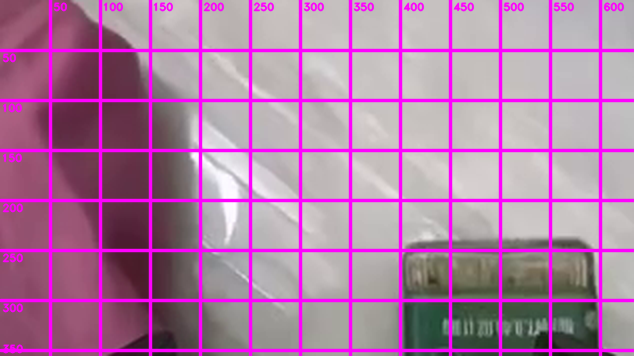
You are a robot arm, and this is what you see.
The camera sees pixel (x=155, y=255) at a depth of 17.2 centimetres.
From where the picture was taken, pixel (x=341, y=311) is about 18.1 centimetres away.
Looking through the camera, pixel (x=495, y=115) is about 18.9 centimetres away.
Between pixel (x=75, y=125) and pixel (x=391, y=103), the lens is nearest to pixel (x=75, y=125).
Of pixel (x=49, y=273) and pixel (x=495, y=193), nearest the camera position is pixel (x=49, y=273).
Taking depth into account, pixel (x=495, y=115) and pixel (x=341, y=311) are 7.1 centimetres apart.
